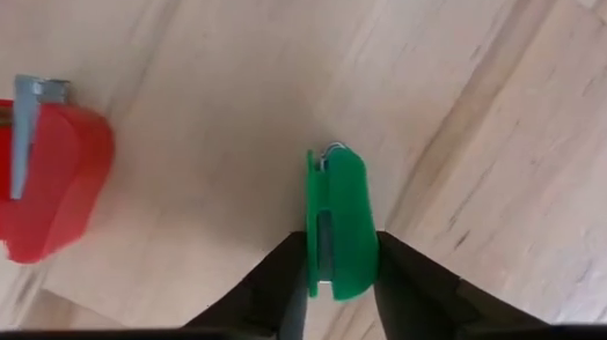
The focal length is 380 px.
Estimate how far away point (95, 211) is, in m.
0.11
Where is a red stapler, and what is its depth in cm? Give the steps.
Location: (41, 176)
Opposite edges: (35, 77), (56, 250)
Span in the image = √((56 − 35)² + (250 − 77)²) = 174 px
True span ≈ 4.5 cm
Distance = focal length × true span / span in the image = 380 × 4.5 / 174 = 9.8 cm
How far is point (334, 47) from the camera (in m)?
0.10
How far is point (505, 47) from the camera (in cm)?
10.6
